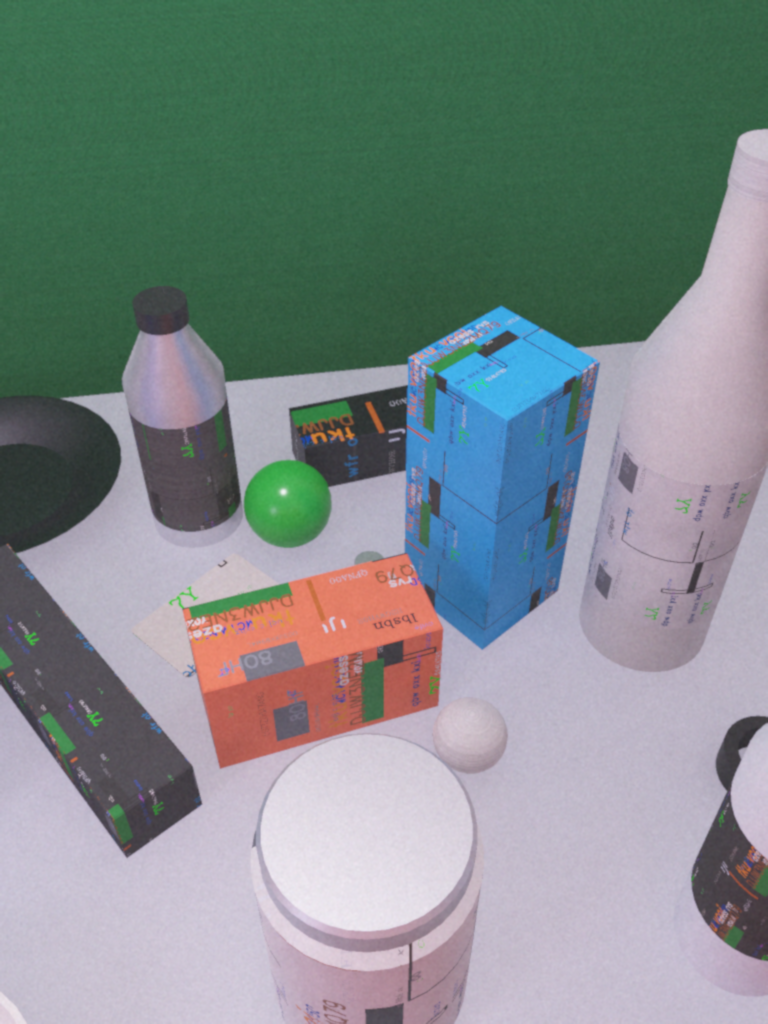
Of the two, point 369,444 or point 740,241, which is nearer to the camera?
point 740,241

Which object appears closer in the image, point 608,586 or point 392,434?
point 608,586

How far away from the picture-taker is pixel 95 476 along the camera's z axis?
0.691 meters

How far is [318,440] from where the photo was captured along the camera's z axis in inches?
26.53

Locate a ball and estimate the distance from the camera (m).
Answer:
[287, 503], 0.621 m

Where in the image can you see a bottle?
[688,447]

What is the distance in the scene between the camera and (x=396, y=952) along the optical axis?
1.158 ft

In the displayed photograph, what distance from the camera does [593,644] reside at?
1.973ft

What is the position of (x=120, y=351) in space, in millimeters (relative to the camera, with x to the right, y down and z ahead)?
(-232, -142, 889)

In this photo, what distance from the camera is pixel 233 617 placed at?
52.7 cm

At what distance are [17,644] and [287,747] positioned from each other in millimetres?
159

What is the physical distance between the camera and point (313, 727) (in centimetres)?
54.5

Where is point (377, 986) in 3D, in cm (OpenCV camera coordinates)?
(-0.2, 17.1, 36.3)

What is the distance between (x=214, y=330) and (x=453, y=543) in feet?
1.361

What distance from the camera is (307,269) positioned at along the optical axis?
0.862 metres

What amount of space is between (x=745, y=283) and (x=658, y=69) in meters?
0.439

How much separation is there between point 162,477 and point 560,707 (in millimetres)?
275

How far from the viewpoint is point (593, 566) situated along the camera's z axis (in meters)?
0.576
